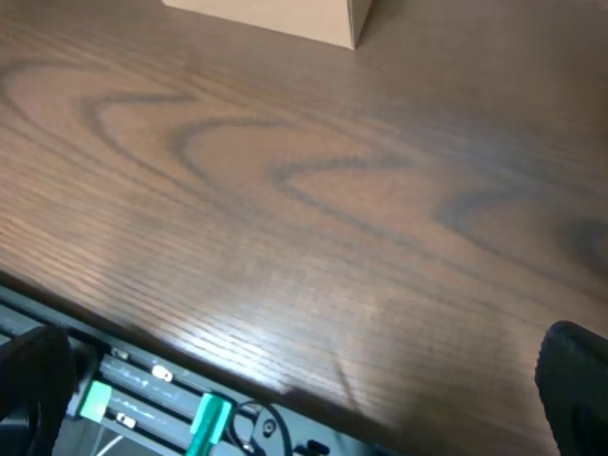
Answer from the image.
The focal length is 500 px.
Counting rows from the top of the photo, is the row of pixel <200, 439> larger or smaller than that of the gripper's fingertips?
larger

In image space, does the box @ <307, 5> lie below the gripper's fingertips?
no

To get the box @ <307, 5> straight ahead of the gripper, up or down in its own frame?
up

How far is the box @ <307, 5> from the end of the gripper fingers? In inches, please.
13.4

